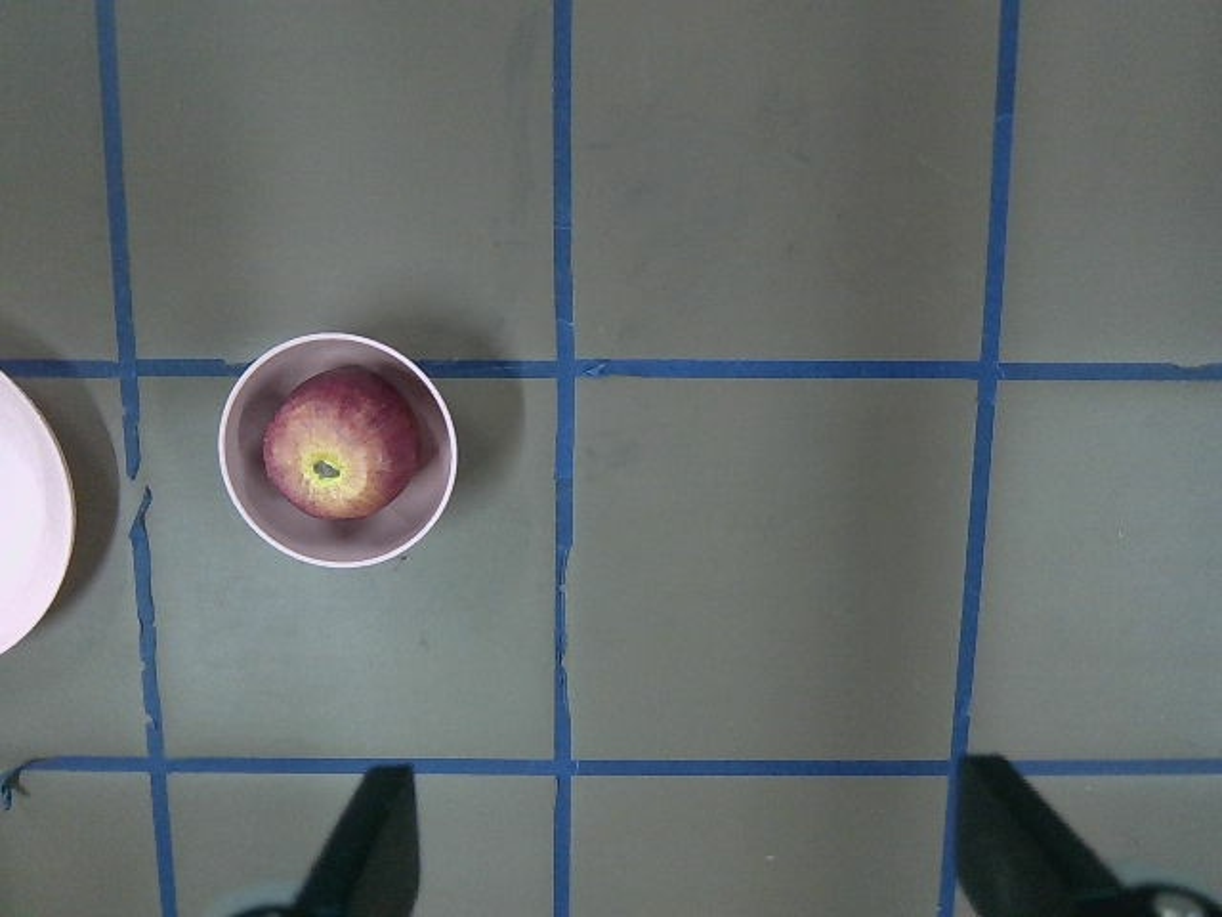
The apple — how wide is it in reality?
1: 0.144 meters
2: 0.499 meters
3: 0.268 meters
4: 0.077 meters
4
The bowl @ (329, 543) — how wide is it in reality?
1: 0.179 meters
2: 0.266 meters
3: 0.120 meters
3
